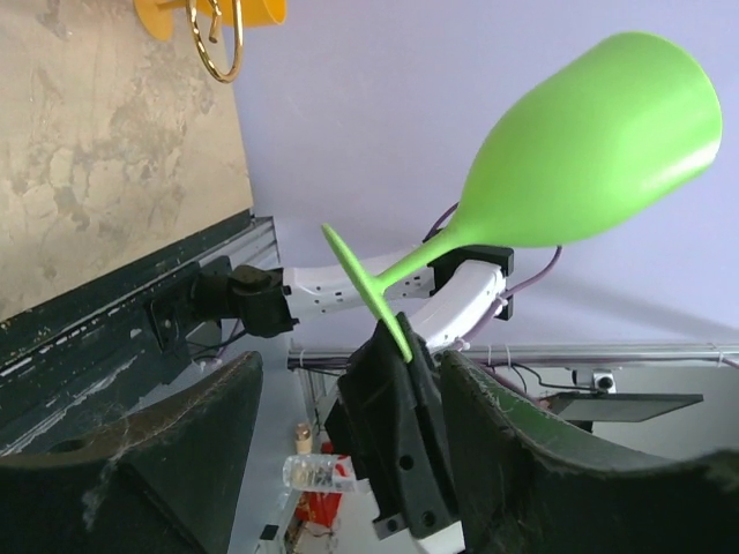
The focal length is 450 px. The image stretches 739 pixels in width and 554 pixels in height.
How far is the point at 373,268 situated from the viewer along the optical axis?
1.847ft

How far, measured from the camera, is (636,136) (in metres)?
0.18

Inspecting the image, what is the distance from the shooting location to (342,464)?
888mm

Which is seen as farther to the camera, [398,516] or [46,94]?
[46,94]

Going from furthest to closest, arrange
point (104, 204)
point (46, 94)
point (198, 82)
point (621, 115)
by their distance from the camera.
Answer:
point (198, 82)
point (104, 204)
point (46, 94)
point (621, 115)

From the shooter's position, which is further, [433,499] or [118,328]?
[118,328]

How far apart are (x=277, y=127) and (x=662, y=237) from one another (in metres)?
0.70

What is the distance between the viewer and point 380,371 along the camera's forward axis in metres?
0.23

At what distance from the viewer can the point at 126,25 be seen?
52.4cm

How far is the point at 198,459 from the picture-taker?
0.09m

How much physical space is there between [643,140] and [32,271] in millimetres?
478

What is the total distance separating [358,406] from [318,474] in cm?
72.6

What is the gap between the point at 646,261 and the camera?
0.79m

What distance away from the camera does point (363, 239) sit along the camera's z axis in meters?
0.87

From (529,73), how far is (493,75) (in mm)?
55

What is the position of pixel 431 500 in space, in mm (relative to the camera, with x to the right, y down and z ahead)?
(30, 118, 239)

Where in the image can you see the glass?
[577, 150]

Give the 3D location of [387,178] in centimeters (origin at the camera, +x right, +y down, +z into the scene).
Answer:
(2.2, -18.6, 81.5)
